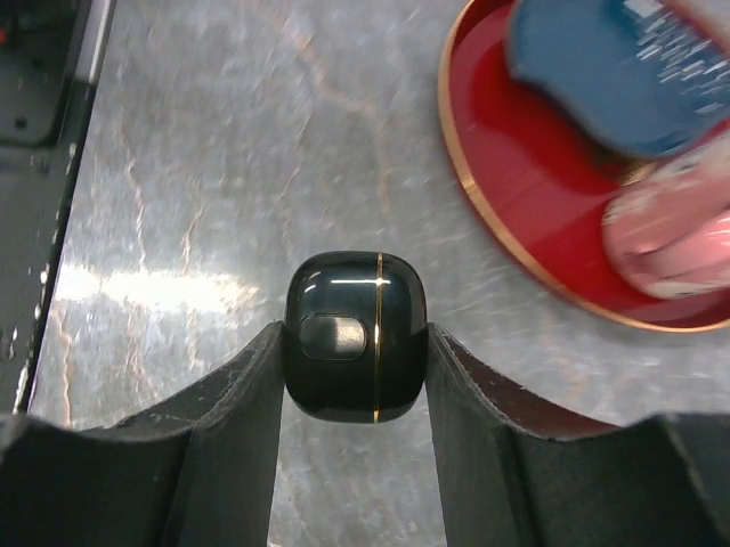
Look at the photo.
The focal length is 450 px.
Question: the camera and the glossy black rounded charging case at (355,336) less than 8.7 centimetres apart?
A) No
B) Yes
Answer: A) No

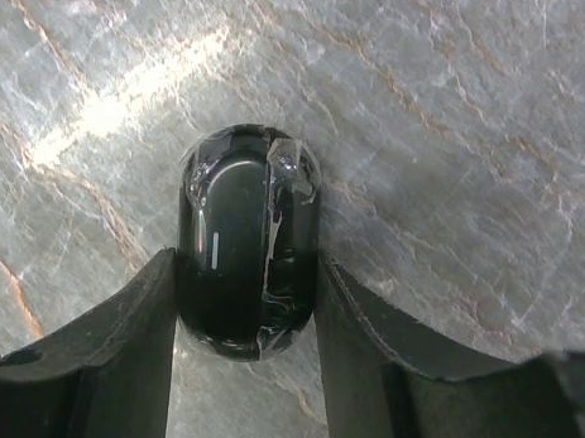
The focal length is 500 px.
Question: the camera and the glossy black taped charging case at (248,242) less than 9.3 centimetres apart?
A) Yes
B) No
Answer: B) No

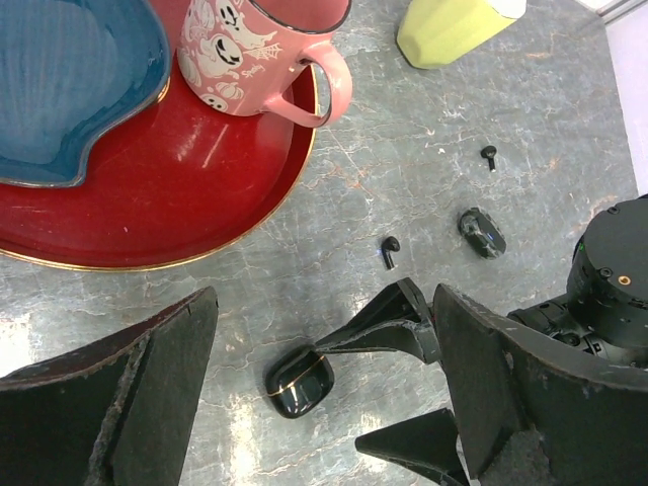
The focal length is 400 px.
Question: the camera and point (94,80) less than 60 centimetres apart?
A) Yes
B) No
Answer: A) Yes

